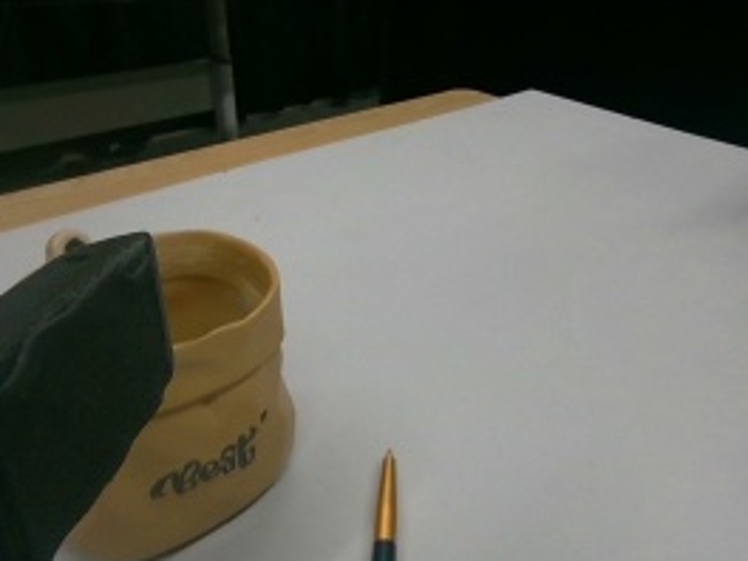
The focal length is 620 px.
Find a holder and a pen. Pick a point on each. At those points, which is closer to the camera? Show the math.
Holder: pixel (194, 392), depth: about 16.8 cm
Pen: pixel (383, 539), depth: about 19.6 cm
Comparison: 16.8 < 19.6
Closer to the camera: holder
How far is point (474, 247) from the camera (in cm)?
38.2
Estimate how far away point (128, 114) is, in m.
1.73
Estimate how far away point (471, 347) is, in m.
0.29
